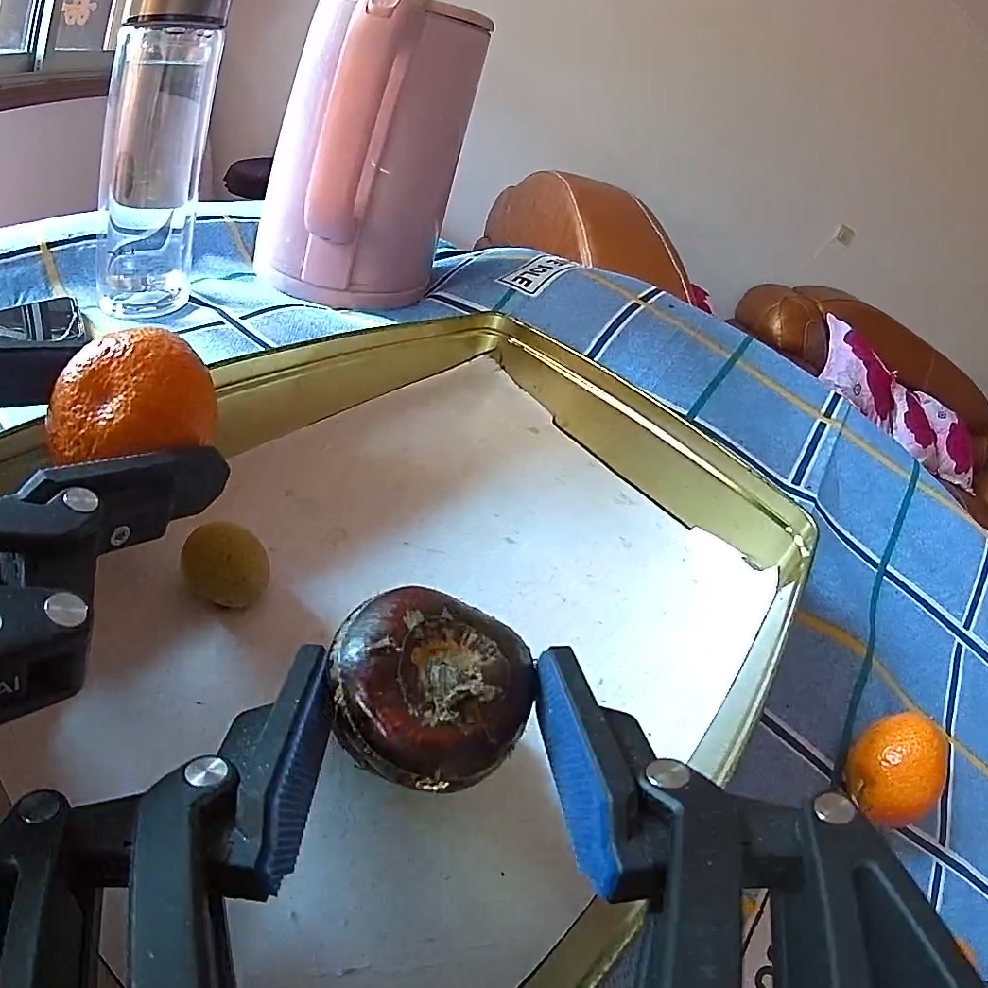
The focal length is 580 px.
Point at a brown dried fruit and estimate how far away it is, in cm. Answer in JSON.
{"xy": [432, 685], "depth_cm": 10.1}
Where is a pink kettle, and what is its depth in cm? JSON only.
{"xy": [390, 66], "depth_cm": 24.0}
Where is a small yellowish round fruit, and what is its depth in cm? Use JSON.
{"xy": [227, 570], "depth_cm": 15.7}
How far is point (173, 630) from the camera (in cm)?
15.6
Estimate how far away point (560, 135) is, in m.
1.96
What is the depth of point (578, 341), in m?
0.37
